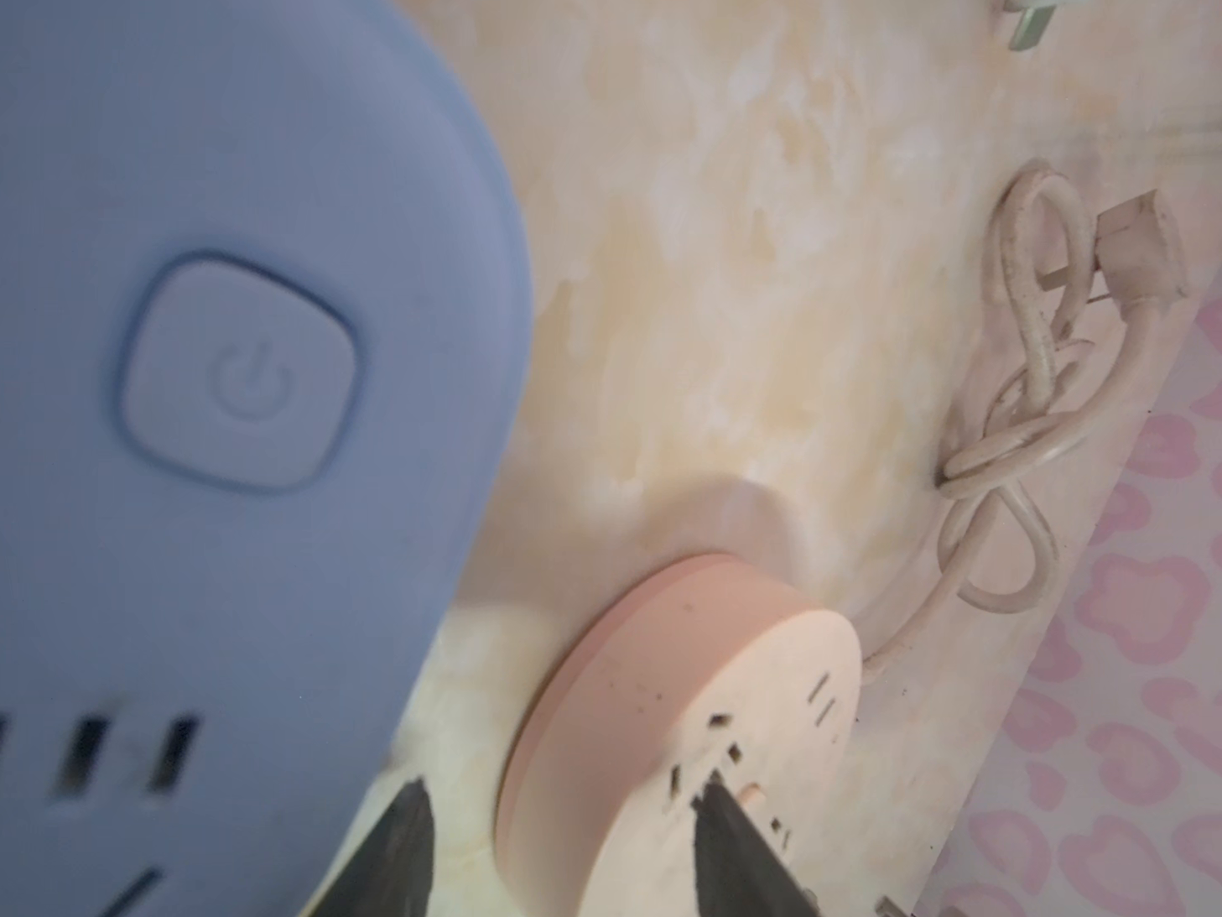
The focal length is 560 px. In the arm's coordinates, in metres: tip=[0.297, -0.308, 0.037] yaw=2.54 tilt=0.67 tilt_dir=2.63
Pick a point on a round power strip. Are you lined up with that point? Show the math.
Round power strip: pixel (707, 686)
Spot straight below the gripper: (487, 723)
Error right in the image ≈ 0.029 m
Error up in the image ≈ 0.014 m
Image right, in the arm's axes = (cos(yaw), sin(yaw)) = (cos(2.54), sin(2.54)) = (-0.824, 0.566)
Image up, in the arm's axes = (-sin(yaw), cos(yaw)) = (-0.566, -0.824)
Move = error right · image right + error up · image up = 0.029 · (-0.824, 0.566) + 0.014 · (-0.566, -0.824) = (-0.032, 0.005) m
New position = tip + move = (0.297, -0.308) + (-0.032, 0.005) = (0.265, -0.303) m
Length of the move = √((-0.032)² + 0.005²) = 0.032 m
Lined up (within 0.02 m)? 0.032 ≥ 0.02, so no
